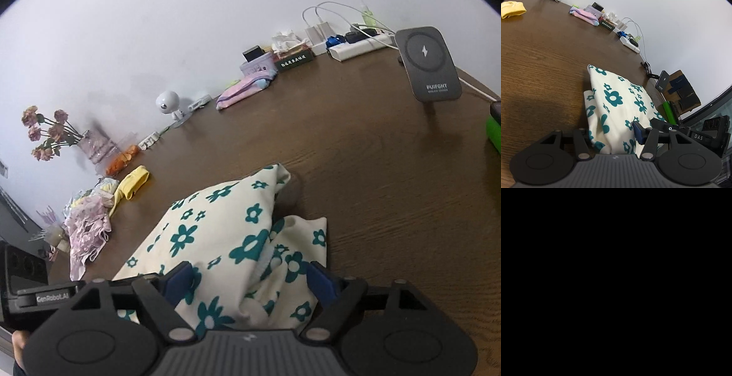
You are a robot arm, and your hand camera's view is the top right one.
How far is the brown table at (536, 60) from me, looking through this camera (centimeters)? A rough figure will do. 15 cm
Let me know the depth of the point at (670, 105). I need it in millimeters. 425 mm
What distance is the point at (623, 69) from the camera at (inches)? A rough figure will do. 15 in
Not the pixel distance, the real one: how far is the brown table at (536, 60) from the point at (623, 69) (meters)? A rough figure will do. 0.27 m
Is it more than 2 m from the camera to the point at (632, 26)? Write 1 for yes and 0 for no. 0
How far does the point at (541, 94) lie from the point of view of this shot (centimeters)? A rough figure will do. 13 cm
